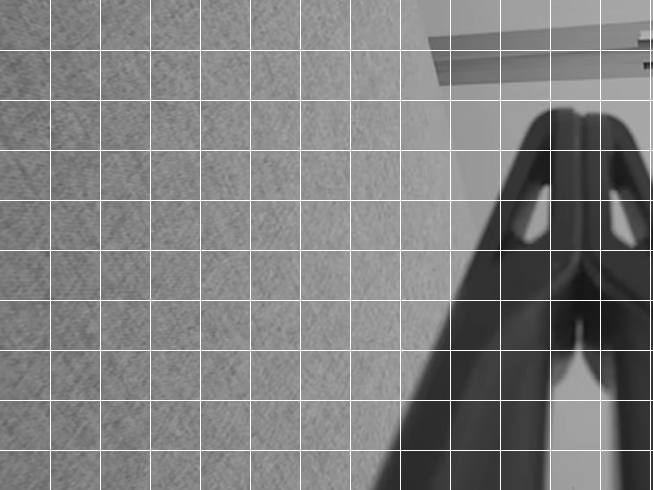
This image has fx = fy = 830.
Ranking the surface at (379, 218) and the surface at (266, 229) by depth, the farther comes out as the surface at (379, 218).
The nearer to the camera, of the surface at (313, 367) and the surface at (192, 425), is the surface at (192, 425).
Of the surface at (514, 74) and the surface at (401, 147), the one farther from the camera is the surface at (514, 74).
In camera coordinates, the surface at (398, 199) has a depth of 349 millimetres.
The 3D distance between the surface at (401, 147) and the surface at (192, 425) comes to 162 millimetres.
